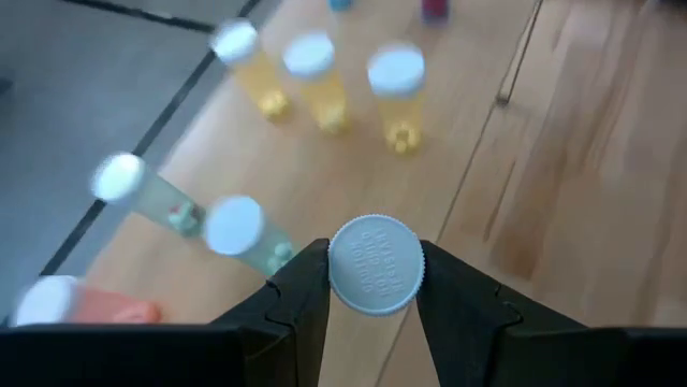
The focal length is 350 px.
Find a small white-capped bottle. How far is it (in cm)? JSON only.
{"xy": [308, 54], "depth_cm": 17.8}
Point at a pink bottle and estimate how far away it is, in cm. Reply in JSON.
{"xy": [58, 301], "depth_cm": 15.1}
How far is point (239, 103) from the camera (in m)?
0.26
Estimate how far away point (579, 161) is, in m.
0.33
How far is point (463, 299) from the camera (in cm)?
7.1
